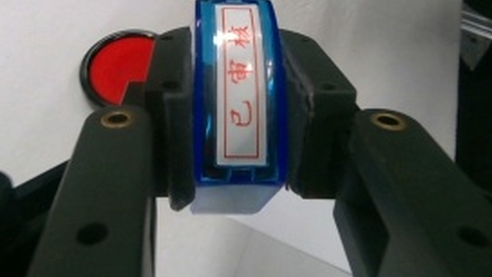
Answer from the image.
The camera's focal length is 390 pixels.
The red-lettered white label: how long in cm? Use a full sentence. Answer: The physical length of the red-lettered white label comes to roughly 4 cm.
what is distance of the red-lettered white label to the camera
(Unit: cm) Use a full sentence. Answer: The picture puts the red-lettered white label at a depth of 10 cm.
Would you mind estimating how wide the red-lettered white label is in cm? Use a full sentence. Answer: The span of the red-lettered white label from edge to edge is 1 cm.
